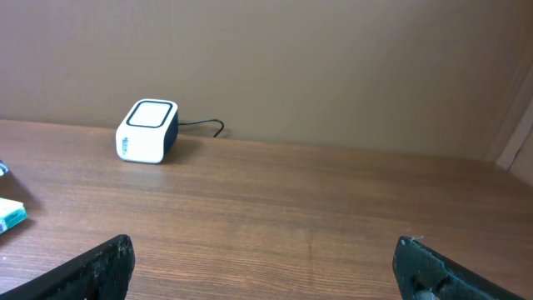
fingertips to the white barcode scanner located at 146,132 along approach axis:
38.2 centimeters.
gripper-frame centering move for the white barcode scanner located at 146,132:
21.4 centimeters left and 10.3 centimeters down.
